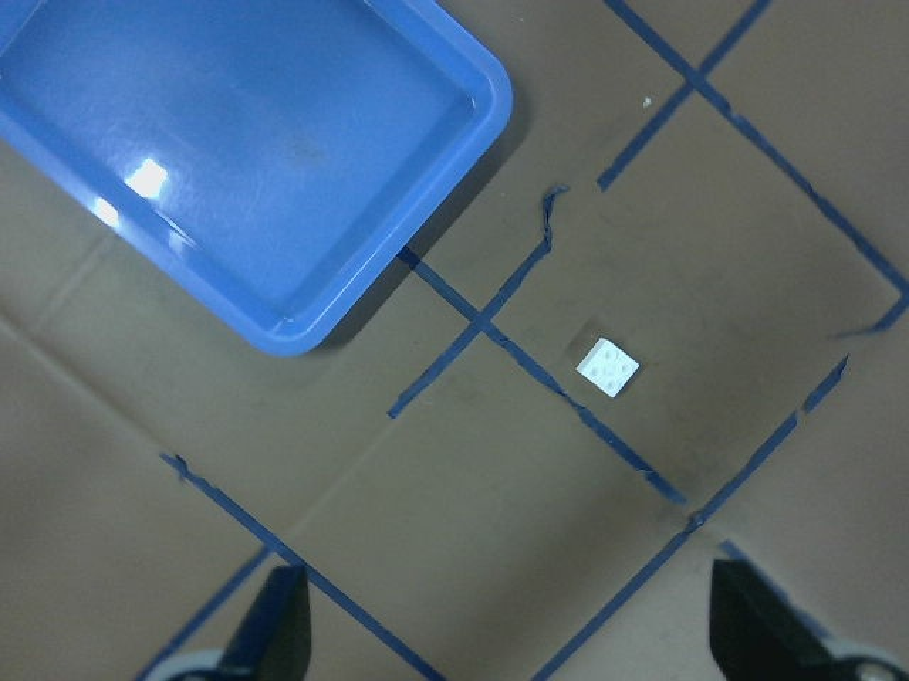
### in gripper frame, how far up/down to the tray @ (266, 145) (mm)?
Go 172 mm up.

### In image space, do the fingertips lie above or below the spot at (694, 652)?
The fingertips appear above the spot at (694, 652) in the photo.

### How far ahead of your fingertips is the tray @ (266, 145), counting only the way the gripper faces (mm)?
342 mm along the approach axis.

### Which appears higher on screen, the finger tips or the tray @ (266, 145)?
In the 2D image, the tray @ (266, 145) appears higher than the finger tips.

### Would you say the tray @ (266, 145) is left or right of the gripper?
That's left.

